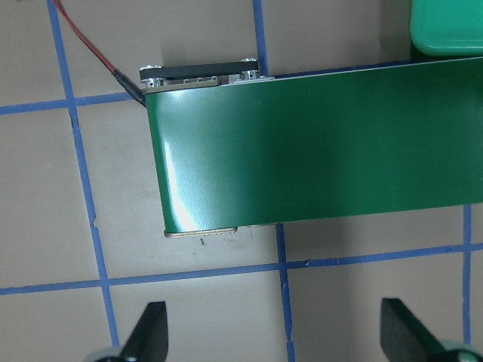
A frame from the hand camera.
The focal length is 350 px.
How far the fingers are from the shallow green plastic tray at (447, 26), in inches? 16.0
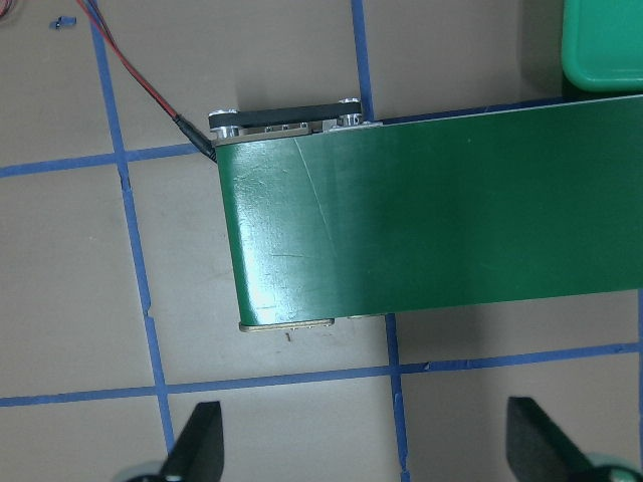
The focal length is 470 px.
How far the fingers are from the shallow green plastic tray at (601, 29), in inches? 16.2
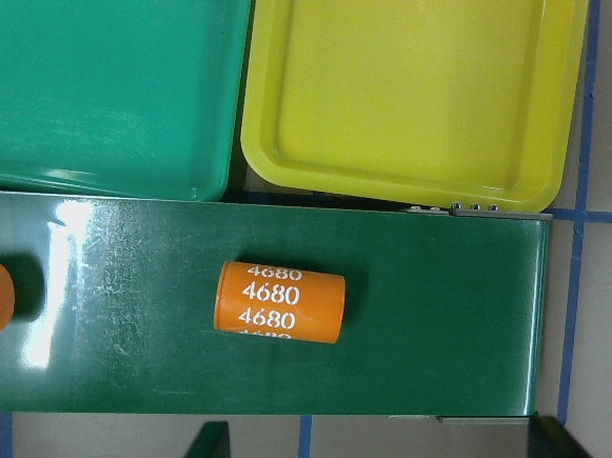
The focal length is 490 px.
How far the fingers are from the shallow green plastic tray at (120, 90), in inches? 13.6
